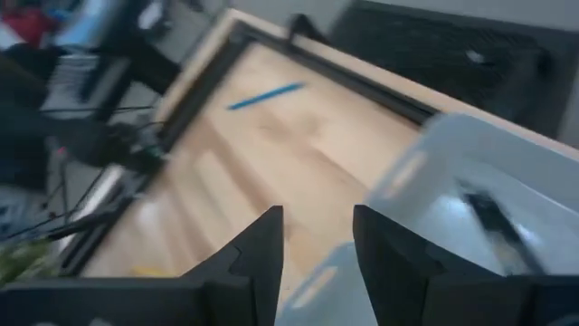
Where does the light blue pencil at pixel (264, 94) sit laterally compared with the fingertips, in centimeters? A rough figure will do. 6 centimeters left
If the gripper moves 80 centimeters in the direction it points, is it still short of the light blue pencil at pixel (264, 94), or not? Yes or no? no
